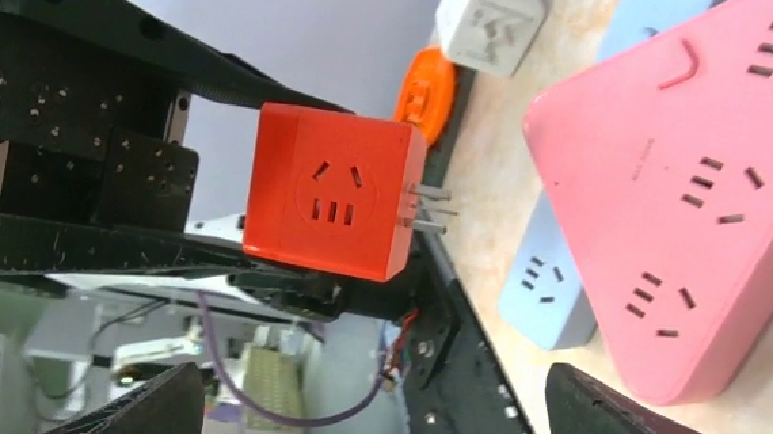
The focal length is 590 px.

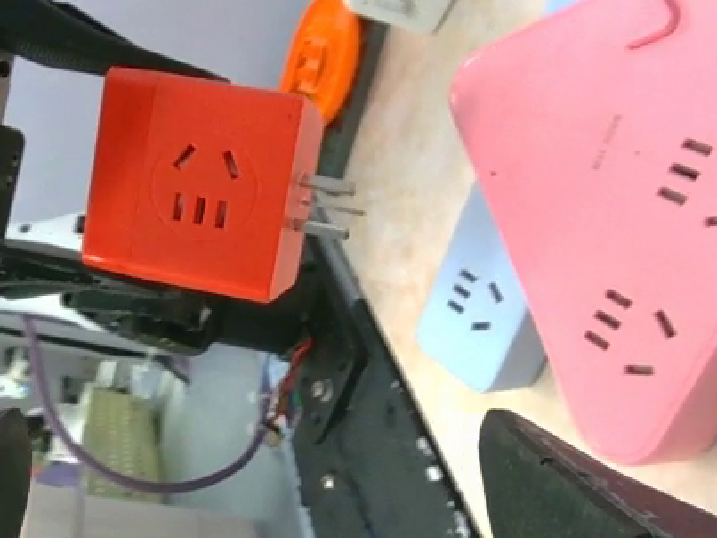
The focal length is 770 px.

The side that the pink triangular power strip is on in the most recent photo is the right.
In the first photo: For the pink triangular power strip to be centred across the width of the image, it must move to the left.
